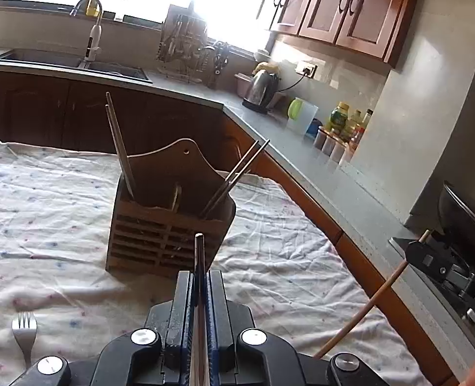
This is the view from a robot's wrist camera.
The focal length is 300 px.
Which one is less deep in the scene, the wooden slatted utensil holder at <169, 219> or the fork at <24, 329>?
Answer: The fork.
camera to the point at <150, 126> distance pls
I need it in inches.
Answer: 52.6 inches.
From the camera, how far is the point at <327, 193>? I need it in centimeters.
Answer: 83.4 centimeters.
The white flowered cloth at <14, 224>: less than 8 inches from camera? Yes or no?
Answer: No.
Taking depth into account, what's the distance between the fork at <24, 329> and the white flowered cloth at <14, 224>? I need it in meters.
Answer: 0.194 meters.
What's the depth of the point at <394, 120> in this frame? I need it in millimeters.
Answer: 963 millimeters.
